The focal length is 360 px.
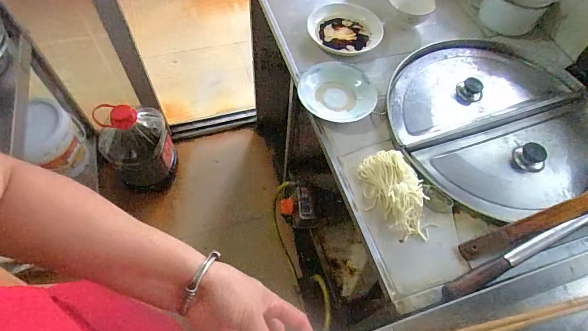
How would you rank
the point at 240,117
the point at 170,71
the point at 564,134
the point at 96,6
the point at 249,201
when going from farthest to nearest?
the point at 170,71 > the point at 240,117 > the point at 249,201 > the point at 96,6 > the point at 564,134

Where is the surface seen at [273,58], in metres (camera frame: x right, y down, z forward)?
(-0.074, -0.387, 1.284)

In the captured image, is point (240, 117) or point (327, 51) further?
point (240, 117)

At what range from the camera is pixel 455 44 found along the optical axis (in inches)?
31.81

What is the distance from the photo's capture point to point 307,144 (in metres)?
0.963

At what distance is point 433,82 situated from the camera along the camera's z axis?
766 millimetres

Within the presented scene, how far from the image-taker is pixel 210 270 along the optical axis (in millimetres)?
317

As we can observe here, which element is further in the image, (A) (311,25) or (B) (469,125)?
(A) (311,25)

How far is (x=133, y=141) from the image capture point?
3.856 ft

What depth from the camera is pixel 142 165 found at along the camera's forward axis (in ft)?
4.073

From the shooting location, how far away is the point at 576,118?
712 mm

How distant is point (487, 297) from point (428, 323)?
98 millimetres

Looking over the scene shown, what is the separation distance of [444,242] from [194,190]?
39.87 inches

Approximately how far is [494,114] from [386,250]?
393mm

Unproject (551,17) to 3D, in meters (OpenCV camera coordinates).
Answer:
(0.594, -0.341, 0.818)

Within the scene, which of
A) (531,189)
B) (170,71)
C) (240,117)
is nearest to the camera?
(531,189)

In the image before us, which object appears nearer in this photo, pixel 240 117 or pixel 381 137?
pixel 381 137

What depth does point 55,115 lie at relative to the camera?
3.578ft

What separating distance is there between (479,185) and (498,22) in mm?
492

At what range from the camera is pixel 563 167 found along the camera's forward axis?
67.2 cm

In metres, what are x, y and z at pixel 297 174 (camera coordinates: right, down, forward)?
(0.011, 0.025, 1.035)

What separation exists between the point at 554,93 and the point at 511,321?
1.710 feet

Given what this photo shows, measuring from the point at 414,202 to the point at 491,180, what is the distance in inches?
6.94
